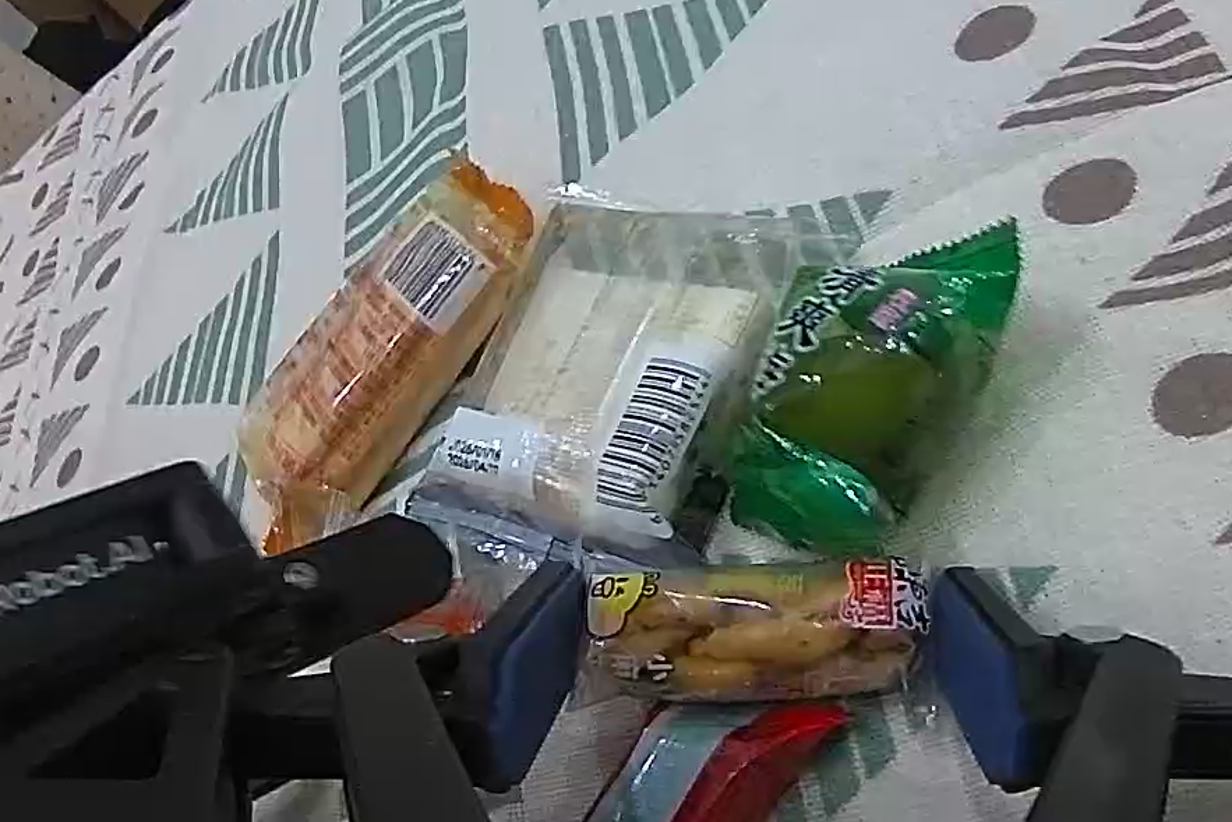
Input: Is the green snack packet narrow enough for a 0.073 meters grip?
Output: yes
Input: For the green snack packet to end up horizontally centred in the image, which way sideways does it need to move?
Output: left
